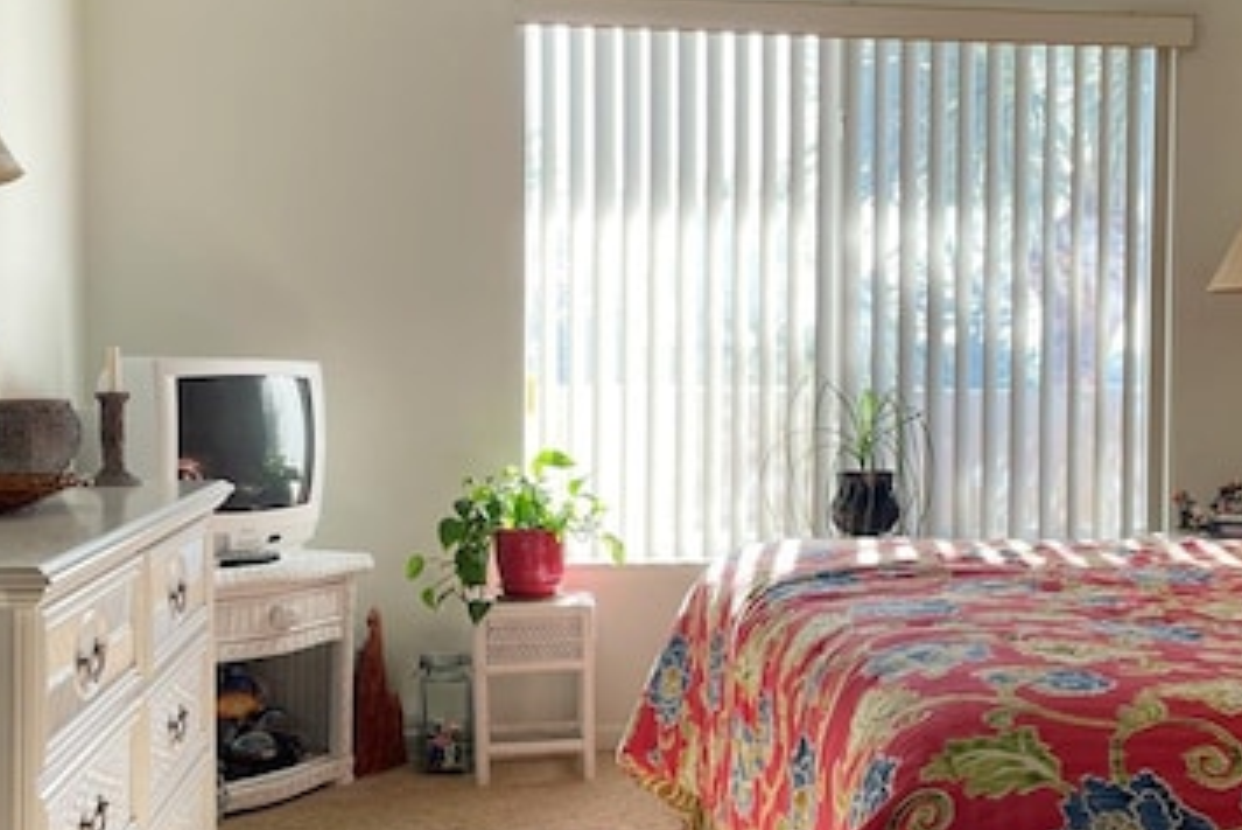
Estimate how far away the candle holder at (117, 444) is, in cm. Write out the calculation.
Edges: (109, 389), (116, 487)
Real size ≈ 19.6 cm
Apparent size = √((116 - 109)² + (487 - 389)²) = 98 px
Focal length ≈ 1770 px
Depth = focal length × real size / apparent size = 1770 × 19.6 / 98 = 354.0 cm
